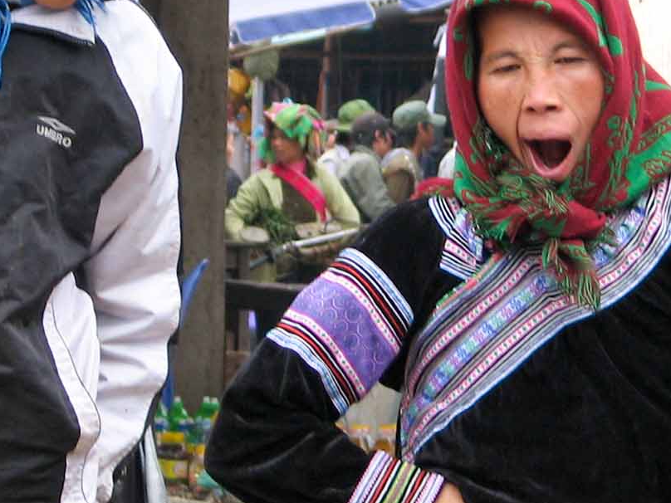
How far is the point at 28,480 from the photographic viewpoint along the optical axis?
2.68 m

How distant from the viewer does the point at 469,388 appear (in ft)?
8.26

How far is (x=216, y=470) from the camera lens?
259cm

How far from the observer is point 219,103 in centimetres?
831

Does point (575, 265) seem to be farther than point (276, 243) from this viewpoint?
No

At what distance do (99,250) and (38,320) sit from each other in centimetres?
20

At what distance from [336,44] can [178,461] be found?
50.3 ft

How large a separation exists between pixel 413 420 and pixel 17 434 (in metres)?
0.56

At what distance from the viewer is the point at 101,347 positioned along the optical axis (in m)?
2.86

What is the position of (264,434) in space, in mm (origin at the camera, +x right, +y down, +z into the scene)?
(-96, 250, 2557)

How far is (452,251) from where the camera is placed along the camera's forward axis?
261 cm

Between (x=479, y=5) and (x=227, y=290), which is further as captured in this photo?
(x=227, y=290)

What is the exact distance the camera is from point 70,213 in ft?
8.99

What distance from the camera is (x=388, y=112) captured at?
23.1m

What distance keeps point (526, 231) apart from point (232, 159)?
59.0 ft

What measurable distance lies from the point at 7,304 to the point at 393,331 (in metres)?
0.54

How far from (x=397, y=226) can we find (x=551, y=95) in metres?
0.30

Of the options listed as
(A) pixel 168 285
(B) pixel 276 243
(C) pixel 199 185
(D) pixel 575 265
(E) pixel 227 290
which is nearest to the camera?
(D) pixel 575 265

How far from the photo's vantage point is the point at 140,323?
286 cm

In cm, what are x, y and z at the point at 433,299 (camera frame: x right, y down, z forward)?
(14, 7, 261)

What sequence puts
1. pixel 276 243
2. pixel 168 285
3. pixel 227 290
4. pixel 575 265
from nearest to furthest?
1. pixel 575 265
2. pixel 168 285
3. pixel 227 290
4. pixel 276 243

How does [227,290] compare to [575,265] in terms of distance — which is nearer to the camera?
[575,265]

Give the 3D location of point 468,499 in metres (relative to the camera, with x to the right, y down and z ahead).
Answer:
(0.18, 0.33, 2.50)
